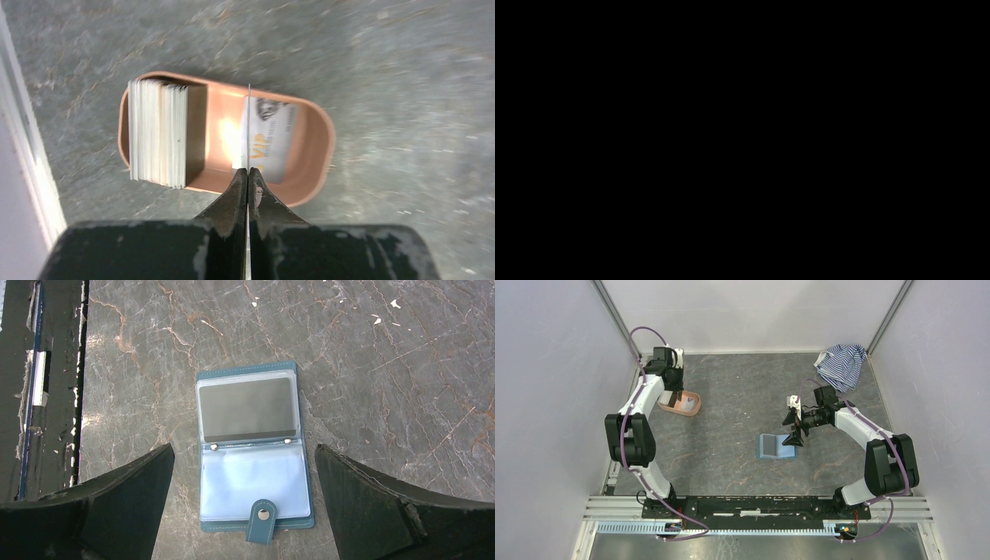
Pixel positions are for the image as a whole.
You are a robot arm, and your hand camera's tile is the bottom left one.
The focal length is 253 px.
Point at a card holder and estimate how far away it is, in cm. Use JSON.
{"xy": [251, 449], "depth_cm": 23.9}
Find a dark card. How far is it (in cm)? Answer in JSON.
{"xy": [245, 409], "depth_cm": 23.4}
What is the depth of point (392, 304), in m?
0.25
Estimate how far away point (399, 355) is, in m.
0.24
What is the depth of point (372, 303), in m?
0.26
